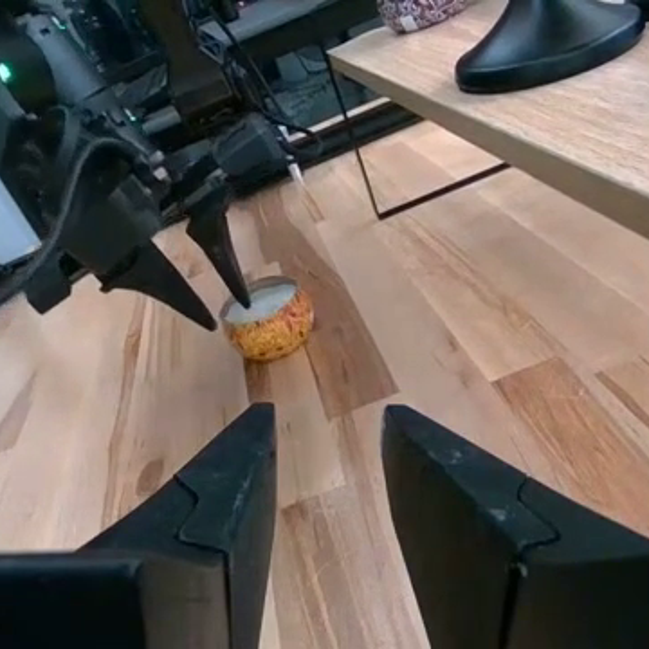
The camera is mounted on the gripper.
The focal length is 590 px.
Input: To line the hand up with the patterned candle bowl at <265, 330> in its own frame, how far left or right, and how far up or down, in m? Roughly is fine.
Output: left by 0.02 m, down by 0.08 m
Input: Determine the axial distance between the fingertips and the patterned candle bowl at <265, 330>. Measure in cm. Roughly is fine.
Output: 26 cm
